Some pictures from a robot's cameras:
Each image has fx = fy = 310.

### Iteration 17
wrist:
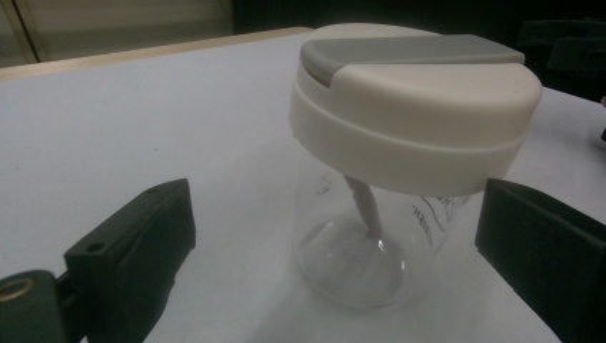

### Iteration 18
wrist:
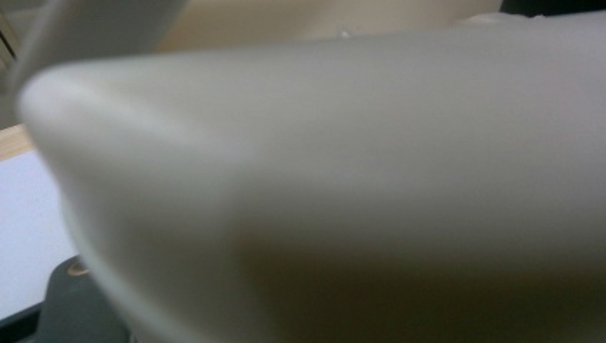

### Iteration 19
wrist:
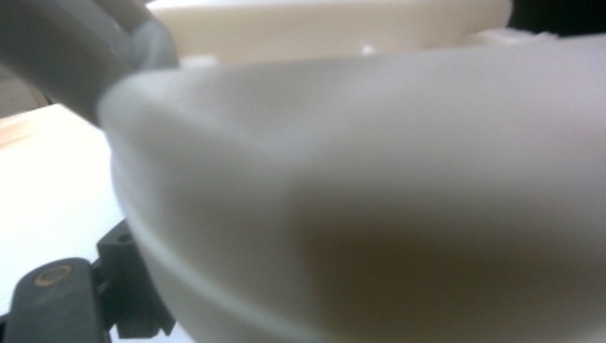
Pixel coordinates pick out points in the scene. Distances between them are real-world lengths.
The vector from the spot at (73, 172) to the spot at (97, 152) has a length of 2.2 cm.
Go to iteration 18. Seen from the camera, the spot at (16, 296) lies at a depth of 13.4 cm.
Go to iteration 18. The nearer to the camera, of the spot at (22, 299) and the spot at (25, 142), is the spot at (22, 299).
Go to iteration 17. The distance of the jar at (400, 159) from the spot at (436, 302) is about 11.4 cm.
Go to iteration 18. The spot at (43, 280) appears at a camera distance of 14.0 cm.
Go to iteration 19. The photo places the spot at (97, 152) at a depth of 21.2 cm.
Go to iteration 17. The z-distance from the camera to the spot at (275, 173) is 23.4 cm.
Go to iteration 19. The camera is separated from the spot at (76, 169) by 19.7 cm.
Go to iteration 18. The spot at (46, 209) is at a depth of 17.5 cm.
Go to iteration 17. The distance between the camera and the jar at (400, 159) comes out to 8.5 cm.
